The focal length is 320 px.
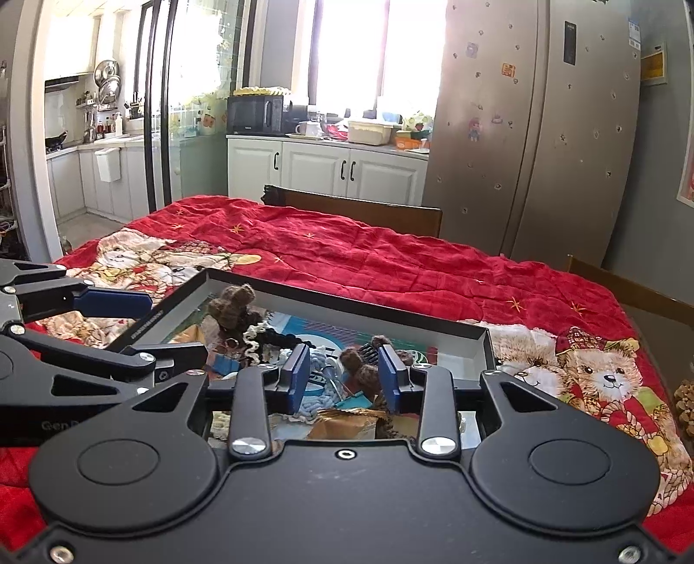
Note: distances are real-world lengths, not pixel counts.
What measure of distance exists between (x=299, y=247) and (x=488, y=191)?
1022 millimetres

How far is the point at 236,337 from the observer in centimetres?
28.6

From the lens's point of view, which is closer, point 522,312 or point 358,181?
point 522,312

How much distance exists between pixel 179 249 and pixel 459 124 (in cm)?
114.6

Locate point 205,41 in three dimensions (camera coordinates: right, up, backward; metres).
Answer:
(-0.945, 1.562, -1.610)

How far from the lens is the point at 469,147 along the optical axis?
1.178 metres

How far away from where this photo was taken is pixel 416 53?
68.22 inches

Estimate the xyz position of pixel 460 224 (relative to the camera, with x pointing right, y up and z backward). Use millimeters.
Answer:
(494, 211, -1321)

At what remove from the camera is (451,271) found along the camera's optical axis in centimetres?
48.4

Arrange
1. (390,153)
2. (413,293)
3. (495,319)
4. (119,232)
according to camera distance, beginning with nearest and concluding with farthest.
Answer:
(495,319) → (413,293) → (119,232) → (390,153)

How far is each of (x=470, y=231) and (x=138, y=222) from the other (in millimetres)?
1225

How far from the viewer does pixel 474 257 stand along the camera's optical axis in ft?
1.714

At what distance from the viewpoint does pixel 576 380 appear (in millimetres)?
279

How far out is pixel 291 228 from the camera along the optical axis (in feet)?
1.838

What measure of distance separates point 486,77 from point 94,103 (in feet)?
12.819

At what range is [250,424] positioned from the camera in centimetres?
6.3

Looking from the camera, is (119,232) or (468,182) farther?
(468,182)

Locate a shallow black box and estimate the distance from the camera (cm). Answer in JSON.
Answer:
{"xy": [347, 313], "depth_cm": 32.7}
